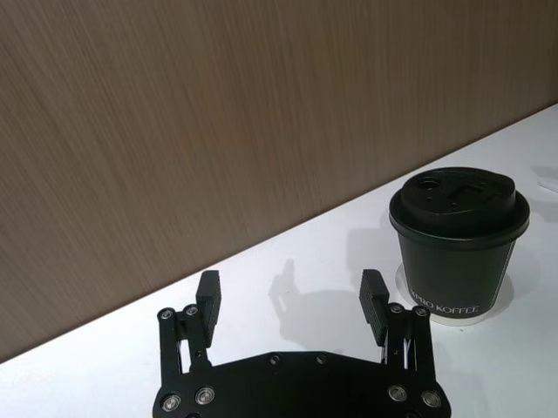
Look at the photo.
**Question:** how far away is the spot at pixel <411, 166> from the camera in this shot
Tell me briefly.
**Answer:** The spot at pixel <411, 166> is at a depth of 50.5 centimetres.

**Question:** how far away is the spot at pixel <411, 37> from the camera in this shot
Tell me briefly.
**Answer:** The spot at pixel <411, 37> is at a depth of 42.0 centimetres.

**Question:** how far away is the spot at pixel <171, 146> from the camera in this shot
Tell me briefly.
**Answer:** The spot at pixel <171, 146> is at a depth of 34.1 centimetres.

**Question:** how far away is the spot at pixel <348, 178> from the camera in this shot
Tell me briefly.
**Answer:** The spot at pixel <348, 178> is at a depth of 46.1 centimetres.

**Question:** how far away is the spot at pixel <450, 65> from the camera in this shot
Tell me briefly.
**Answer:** The spot at pixel <450, 65> is at a depth of 46.5 centimetres.

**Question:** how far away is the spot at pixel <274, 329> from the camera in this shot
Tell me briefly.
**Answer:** The spot at pixel <274, 329> is at a depth of 31.5 centimetres.

